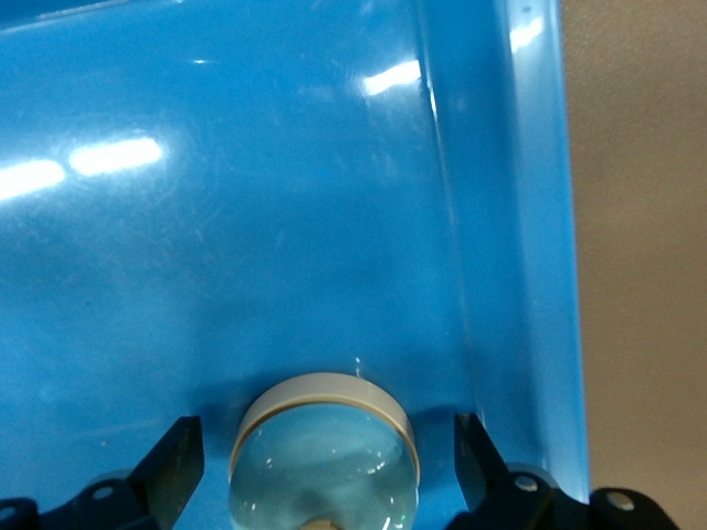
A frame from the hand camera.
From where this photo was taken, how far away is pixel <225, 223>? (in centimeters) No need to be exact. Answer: About 13 centimetres.
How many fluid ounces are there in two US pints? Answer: 32 fluid ounces
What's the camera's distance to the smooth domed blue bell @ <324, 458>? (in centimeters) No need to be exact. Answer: About 12 centimetres.
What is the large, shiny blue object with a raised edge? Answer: A blue plastic tray
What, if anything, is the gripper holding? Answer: The gripper isn't holding anything; its jaws are open.
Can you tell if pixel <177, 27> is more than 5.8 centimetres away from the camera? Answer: Yes.
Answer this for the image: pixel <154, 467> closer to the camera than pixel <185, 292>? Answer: Yes.
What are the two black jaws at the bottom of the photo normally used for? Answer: They are used for grasping and picking up objects.
